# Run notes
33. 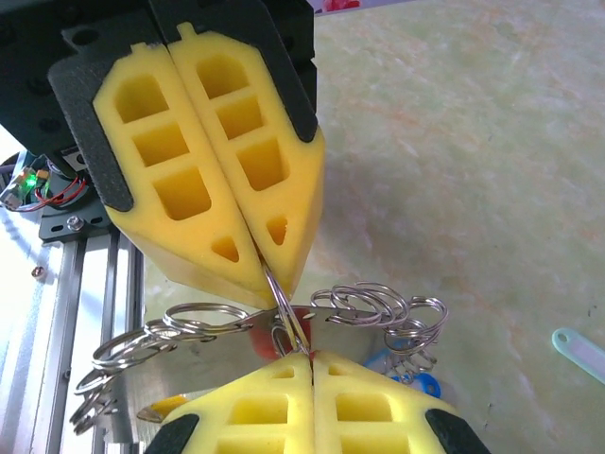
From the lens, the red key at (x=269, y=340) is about 0.120 meters away.
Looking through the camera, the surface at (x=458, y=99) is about 0.422 meters away.
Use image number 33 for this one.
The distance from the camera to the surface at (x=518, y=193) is 0.341 meters.
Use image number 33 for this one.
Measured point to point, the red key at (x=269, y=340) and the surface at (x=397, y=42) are 0.494 meters apart.
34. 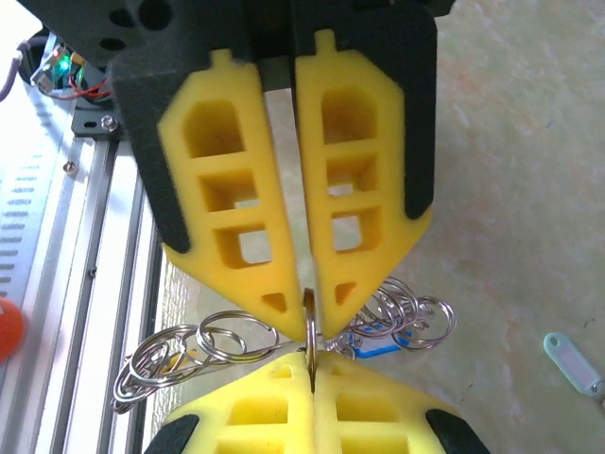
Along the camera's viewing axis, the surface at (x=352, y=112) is 0.078 meters out.
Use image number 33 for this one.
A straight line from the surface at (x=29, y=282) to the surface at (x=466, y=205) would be 0.388 meters long.
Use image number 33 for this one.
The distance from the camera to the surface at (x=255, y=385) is 0.074 meters.
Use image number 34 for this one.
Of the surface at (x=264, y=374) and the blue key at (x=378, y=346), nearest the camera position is the surface at (x=264, y=374).
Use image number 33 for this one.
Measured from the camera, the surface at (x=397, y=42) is 0.497 meters away.
